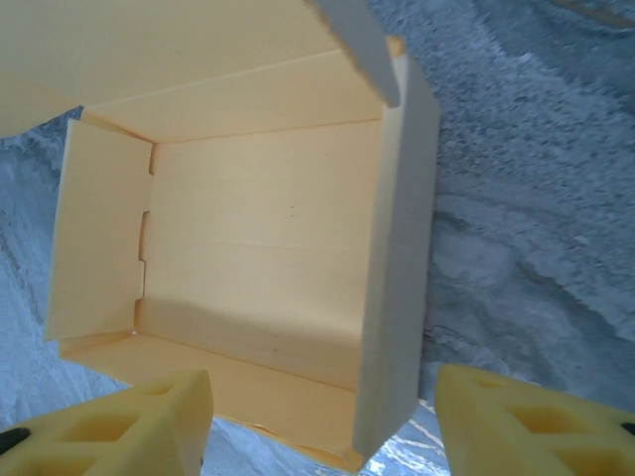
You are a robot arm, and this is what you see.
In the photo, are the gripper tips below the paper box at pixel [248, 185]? Yes.
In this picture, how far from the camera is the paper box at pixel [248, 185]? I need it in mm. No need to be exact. It's roughly 170 mm from the lens.
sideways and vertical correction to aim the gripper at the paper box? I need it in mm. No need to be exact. Shift it 31 mm left and 20 mm up.
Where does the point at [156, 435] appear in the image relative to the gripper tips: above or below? In the image, the point at [156, 435] is below the gripper tips.
